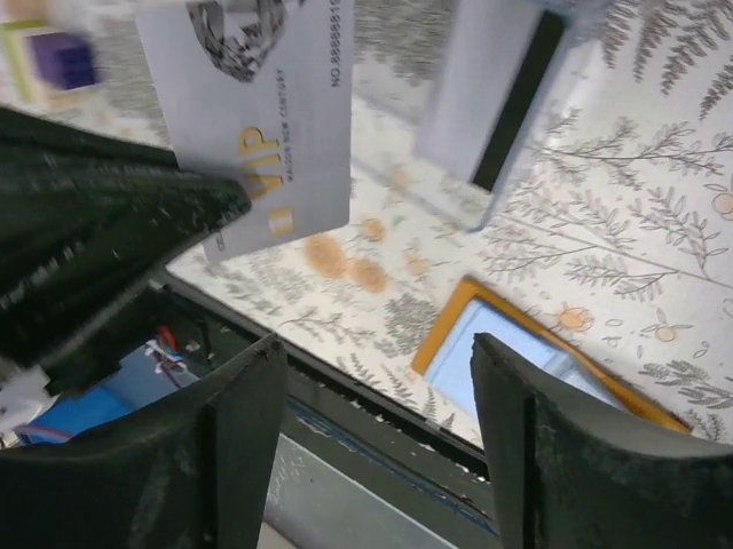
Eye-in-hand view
Q: From this vantage point, how far off is the purple-and-green toy brick @ column 61, row 52? (in cm)
A: 38.4 centimeters
Q: Should the jaws be shifted right to match up with the purple-and-green toy brick @ column 61, row 52? Write 1 for yes and 0 for no.
A: 0
